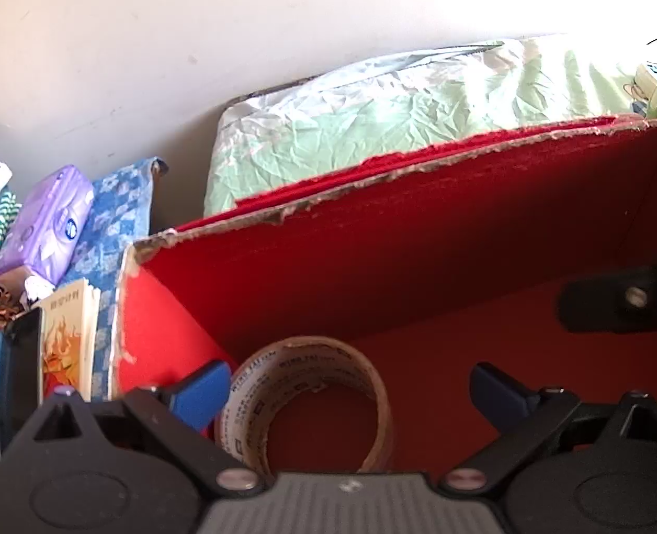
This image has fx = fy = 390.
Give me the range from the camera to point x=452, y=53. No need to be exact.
18 in
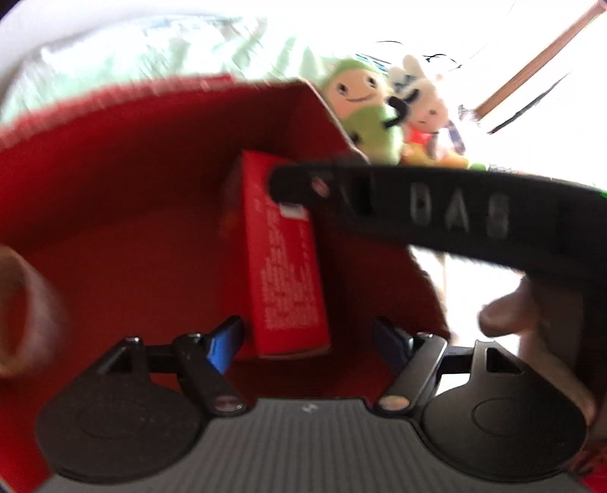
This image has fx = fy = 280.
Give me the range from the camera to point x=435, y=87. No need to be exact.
11 in
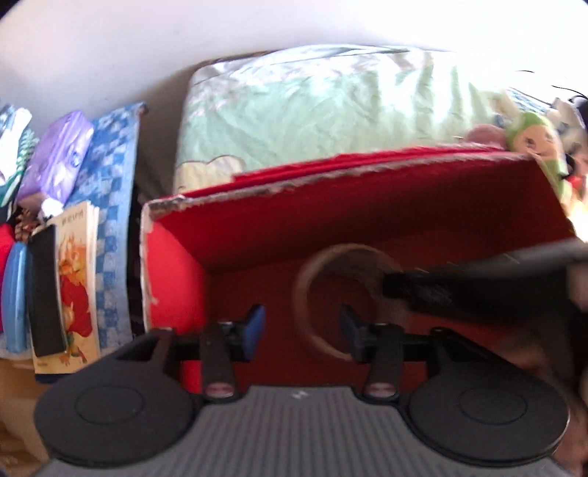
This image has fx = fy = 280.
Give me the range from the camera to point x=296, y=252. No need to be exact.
9 in
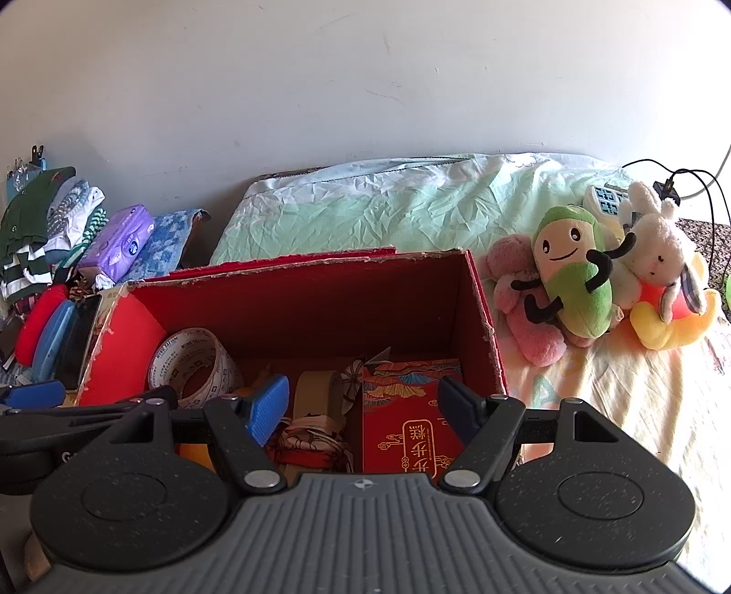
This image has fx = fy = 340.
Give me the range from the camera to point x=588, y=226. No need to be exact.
10 in
